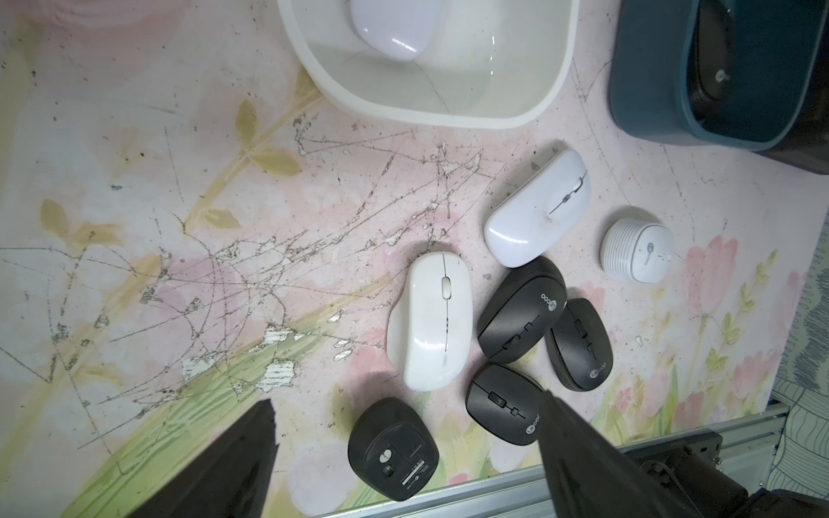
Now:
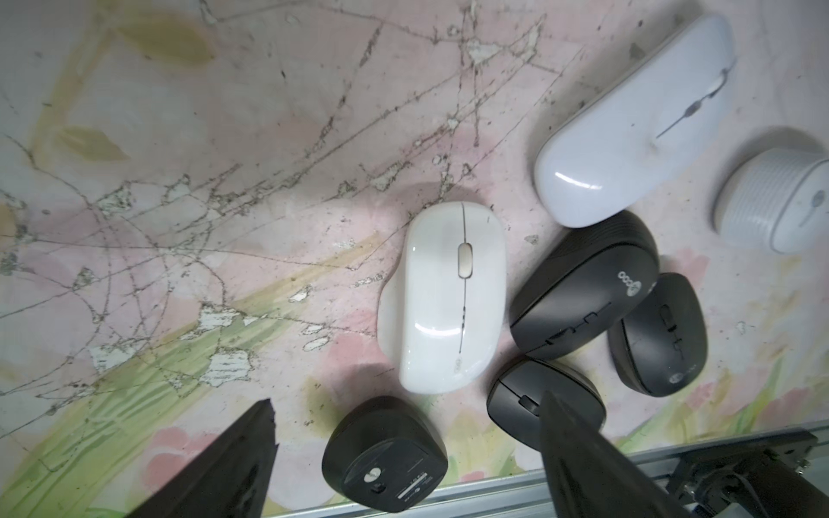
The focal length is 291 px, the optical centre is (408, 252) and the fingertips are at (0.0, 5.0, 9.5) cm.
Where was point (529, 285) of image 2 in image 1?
[488, 307]
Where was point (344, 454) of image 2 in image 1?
[362, 442]
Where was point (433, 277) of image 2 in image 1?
[426, 298]
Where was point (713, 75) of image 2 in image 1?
[575, 180]
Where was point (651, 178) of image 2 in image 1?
[552, 236]
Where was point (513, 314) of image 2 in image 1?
[478, 329]
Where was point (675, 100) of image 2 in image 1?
[556, 193]
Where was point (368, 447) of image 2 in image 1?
[382, 430]
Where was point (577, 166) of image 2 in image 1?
[509, 229]
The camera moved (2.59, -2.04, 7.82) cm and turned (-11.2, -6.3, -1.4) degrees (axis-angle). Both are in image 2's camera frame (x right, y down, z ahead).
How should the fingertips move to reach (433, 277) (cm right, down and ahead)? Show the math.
Same point in image 1: (426, 298)
Lens distortion: small
Without the rotation = (426, 298) rotated by (11.2, 6.3, 1.4) degrees = (458, 242)
Disparity in y = 242 - 277 = -35 px
Pixels from centre = 242 - 252 = -10 px
Depth = (focal length * move down - pixels from centre * move ahead) / disparity = (291 * (-2.04) - (-10) * 7.82) / (-35) = (-593.64 - (-78.2)) / (-35) = -515.44 / (-35) = 14.7 cm
Right of the camera = (x - centre x) * depth / focal length = (433 - 408) * 14.7 / 291 = 1.3 cm
Down from the camera = (y - centre y) * depth / focal length = (277 - 252) * 14.7 / 291 = 1.3 cm
From the fingertips = (right, down, depth) - fingertips = (1.3, 1.3, 14.7) - (0.0, 5.0, 9.5) = (1.3, -3.7, 5.2) cm
If I closed now, would that point be between the fingertips? no
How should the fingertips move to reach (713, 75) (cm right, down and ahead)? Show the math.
Same point in image 1: (575, 180)
Lens distortion: small
Without the rotation = (575, 180) rotated by (11.2, 6.3, 1.4) degrees = (638, 112)
Disparity in x = 638 - 713 = -75 px
Pixels from centre = 638 - 408 = 230 px
Depth = (focal length * move right - pixels from centre * move ahead) / disparity = (291 * 2.59 - 230 * 7.82) / (-75) = (753.69 - 1798.6) / (-75) = -1044.91 / (-75) = 13.9 cm
Right of the camera ~ 14.7 cm
Down from the camera ~ -7.9 cm
From the fingertips = (right, down, depth) - fingertips = (14.7, -7.9, 13.9) - (0.0, 5.0, 9.5) = (14.7, -12.9, 4.4) cm
If I closed now, would that point be between the fingertips? no
